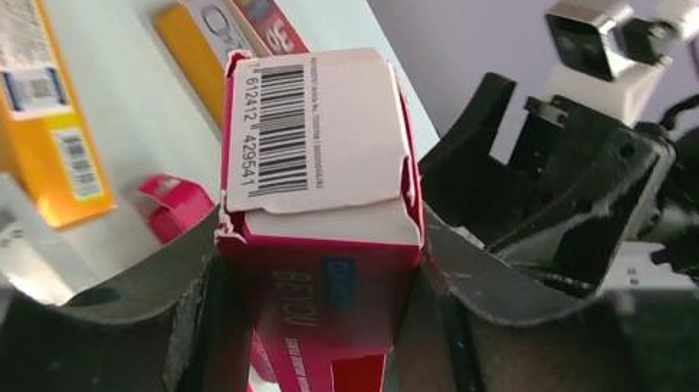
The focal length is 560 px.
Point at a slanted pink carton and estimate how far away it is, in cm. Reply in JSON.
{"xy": [320, 237], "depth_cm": 8.7}
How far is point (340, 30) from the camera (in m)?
0.709
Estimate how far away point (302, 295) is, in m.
0.102
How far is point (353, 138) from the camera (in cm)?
9.4
